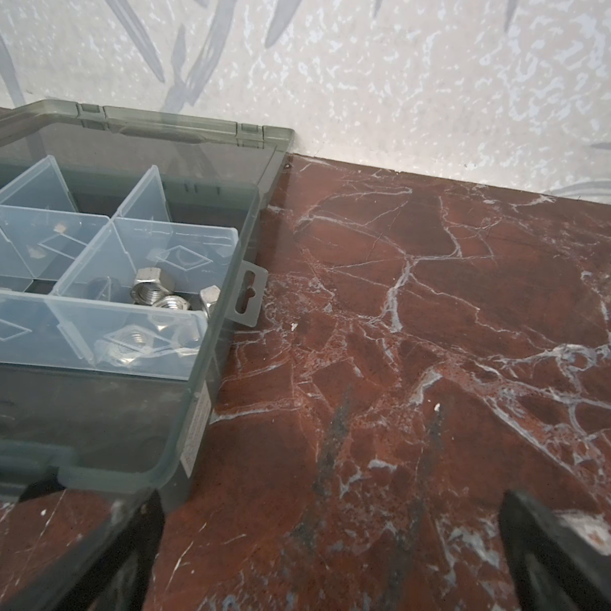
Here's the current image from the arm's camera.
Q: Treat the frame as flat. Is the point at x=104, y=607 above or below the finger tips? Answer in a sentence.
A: In the frame, the point at x=104, y=607 is below the finger tips.
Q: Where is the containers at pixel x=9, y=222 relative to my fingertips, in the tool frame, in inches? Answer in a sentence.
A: Using the gripper's own axes, the move from the fingertips to the containers at pixel x=9, y=222 is 7.3 in left, 1.5 in up and 5.6 in forward.
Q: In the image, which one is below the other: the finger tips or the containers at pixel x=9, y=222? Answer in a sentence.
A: The finger tips appear below the containers at pixel x=9, y=222 in the image.
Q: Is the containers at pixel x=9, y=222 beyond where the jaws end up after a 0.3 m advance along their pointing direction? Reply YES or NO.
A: NO
